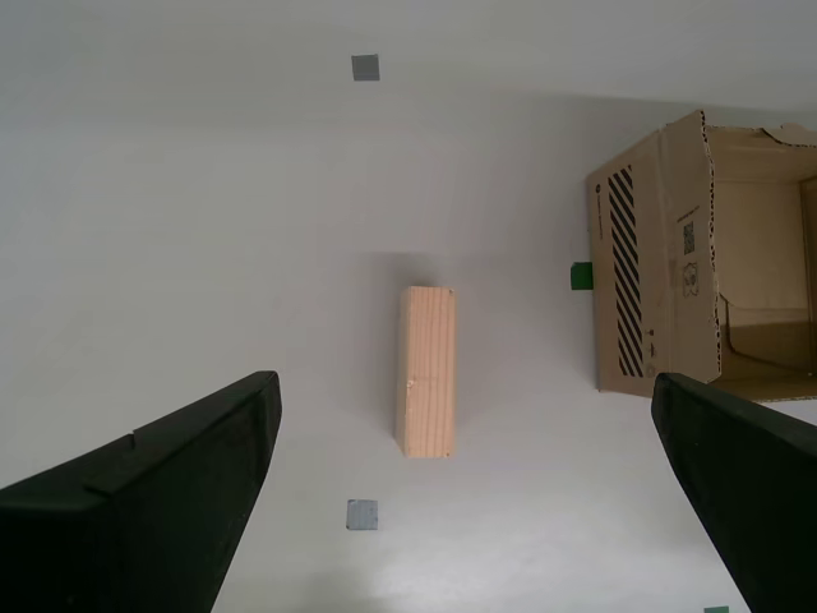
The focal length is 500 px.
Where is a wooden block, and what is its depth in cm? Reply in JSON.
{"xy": [427, 388], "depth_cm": 36.5}
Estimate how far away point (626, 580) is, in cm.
44.0
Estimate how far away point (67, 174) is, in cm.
39.6
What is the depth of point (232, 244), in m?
0.412
